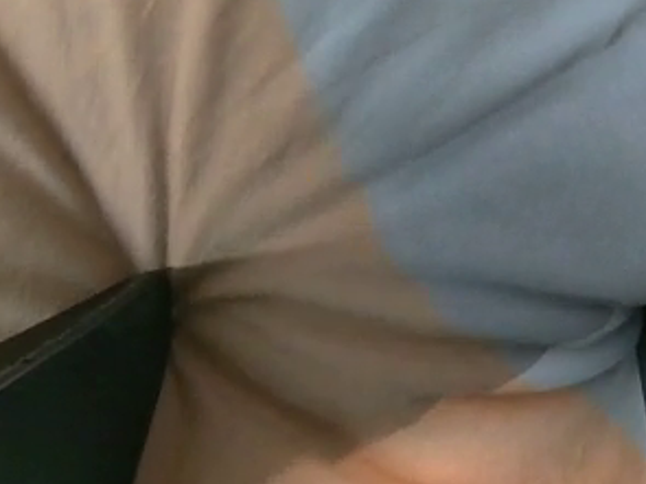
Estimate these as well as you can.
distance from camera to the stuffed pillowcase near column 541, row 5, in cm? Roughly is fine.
12 cm
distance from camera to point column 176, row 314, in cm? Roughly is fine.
15 cm
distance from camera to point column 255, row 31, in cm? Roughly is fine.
13 cm
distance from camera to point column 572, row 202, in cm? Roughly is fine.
13 cm
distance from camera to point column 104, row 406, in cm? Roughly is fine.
13 cm
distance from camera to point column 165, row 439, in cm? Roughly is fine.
15 cm
